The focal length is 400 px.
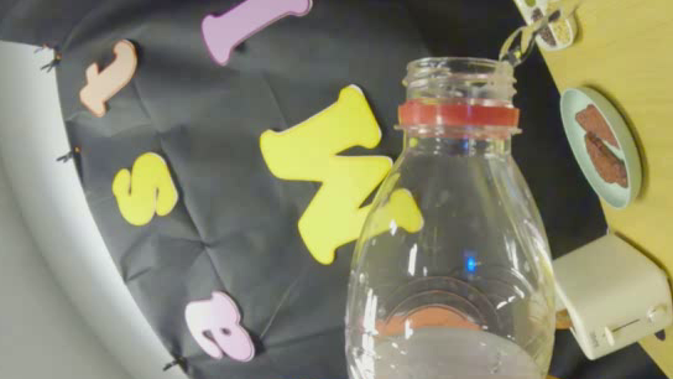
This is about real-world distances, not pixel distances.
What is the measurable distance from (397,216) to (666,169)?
16.72 inches

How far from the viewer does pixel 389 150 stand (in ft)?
2.641

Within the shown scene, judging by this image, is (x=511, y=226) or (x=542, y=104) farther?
(x=542, y=104)

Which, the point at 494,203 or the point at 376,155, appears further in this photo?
the point at 376,155

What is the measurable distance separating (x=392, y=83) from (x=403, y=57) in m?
0.065

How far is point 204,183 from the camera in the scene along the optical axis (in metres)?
0.919

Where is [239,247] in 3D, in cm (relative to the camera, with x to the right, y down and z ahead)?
(-23.9, 15.2, 93.4)

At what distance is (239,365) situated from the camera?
0.997 meters

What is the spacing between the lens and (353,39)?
766mm

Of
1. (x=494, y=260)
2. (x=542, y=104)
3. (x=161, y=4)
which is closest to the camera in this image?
(x=494, y=260)

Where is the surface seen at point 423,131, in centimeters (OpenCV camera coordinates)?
(2.1, -1.7, 9.7)

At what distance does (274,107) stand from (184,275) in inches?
21.59

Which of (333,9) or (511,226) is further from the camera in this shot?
(333,9)

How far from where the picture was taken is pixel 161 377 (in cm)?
110.9

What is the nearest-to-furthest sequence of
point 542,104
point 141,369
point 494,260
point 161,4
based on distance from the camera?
point 494,260 < point 542,104 < point 161,4 < point 141,369

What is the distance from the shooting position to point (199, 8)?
829mm

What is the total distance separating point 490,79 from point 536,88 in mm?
697

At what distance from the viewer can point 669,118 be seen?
0.289 metres

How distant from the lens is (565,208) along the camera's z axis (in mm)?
710

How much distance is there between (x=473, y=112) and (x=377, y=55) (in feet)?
2.407

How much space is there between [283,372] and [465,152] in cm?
104.9

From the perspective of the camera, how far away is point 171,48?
2.852ft

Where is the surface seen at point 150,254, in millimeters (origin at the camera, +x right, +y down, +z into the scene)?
(-528, 189, 1004)
